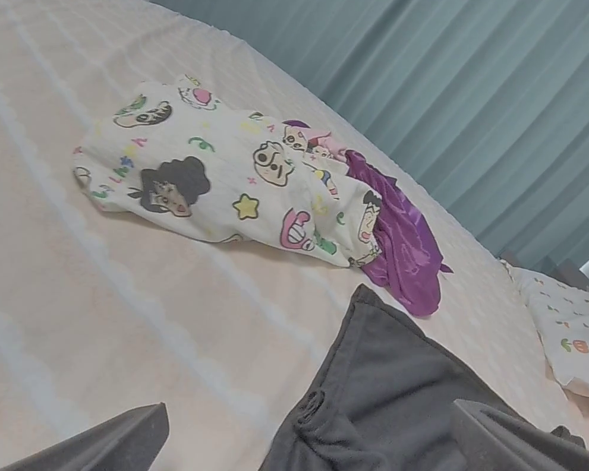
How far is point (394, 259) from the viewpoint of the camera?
36.6 cm

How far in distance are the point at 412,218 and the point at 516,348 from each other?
1.261 feet

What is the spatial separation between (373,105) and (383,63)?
8.60 inches

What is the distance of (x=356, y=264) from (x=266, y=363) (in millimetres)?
186

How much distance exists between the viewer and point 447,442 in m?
0.215

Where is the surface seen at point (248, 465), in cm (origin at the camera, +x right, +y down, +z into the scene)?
(-2.6, 12.1, 13.7)

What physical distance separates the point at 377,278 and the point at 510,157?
54.36 inches

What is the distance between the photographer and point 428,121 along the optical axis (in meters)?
1.406

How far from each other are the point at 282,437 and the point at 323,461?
0.030m

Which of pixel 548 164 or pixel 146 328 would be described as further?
pixel 548 164

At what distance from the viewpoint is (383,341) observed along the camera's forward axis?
0.274 m

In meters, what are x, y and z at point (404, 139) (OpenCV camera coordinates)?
(0.551, -0.493, 1.481)

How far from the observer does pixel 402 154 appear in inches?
59.44

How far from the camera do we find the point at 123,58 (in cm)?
41.6

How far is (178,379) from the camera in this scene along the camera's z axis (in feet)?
0.506

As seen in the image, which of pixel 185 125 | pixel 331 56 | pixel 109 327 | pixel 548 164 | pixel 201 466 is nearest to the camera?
pixel 201 466

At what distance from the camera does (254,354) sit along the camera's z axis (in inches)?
7.66

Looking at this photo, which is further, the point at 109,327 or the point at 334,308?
the point at 334,308

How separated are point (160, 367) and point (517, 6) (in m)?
1.844

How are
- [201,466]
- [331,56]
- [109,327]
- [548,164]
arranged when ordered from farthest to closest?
[331,56] → [548,164] → [109,327] → [201,466]

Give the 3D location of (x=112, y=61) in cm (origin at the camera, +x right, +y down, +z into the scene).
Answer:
(-27.1, -26.2, 39.1)

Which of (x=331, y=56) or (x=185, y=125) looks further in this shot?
(x=331, y=56)

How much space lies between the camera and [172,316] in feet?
0.597
